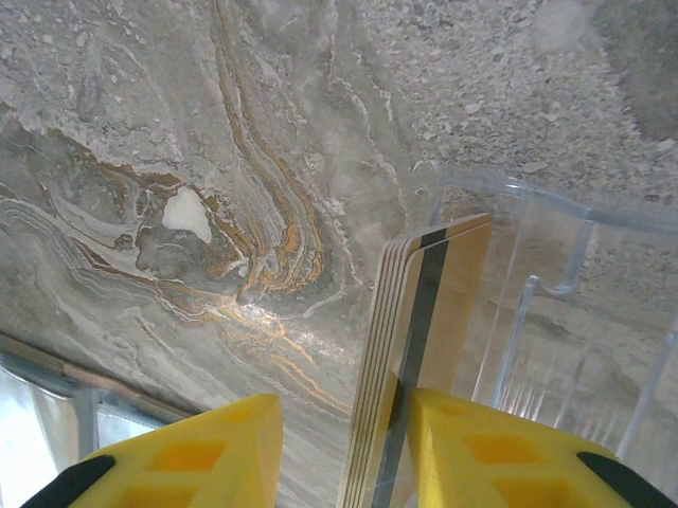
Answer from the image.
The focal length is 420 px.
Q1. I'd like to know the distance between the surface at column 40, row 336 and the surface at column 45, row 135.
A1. About 94 millimeters apart.

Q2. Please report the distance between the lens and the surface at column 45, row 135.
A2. 162 millimeters, roughly.

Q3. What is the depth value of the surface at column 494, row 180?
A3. The depth is 115 millimeters.

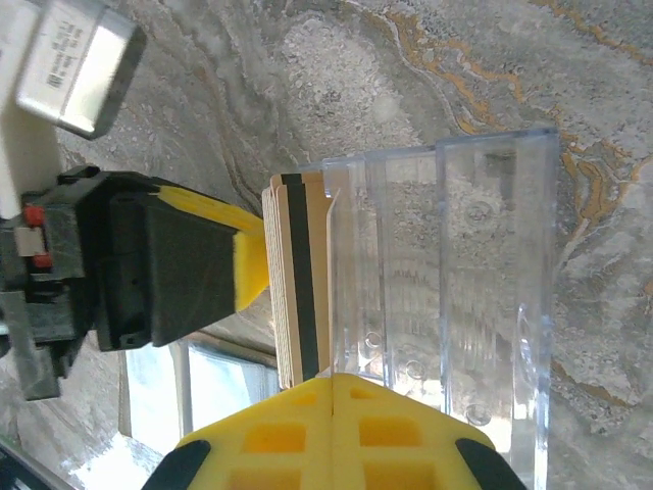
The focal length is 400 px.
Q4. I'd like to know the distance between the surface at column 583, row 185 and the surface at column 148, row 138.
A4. About 241 millimeters apart.

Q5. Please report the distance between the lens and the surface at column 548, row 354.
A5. 170 millimeters, roughly.

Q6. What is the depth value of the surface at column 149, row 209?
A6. The depth is 144 millimeters.

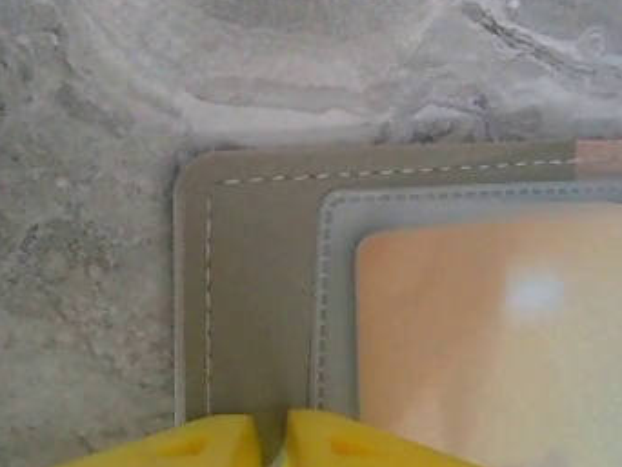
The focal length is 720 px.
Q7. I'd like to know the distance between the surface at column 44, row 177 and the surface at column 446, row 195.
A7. About 53 millimeters apart.

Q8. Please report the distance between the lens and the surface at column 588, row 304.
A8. 112 millimeters, roughly.

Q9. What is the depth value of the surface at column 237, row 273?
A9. The depth is 90 millimeters.

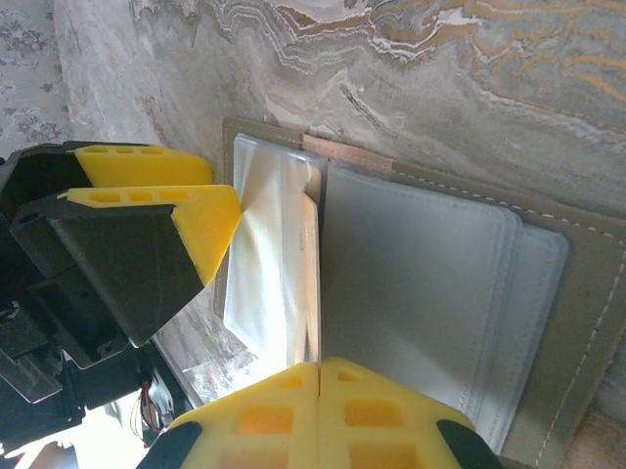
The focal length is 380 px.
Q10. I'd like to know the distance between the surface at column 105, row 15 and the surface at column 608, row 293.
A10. About 360 millimeters apart.

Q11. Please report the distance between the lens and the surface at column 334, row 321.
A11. 136 millimeters, roughly.

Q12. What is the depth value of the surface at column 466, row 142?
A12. The depth is 92 millimeters.

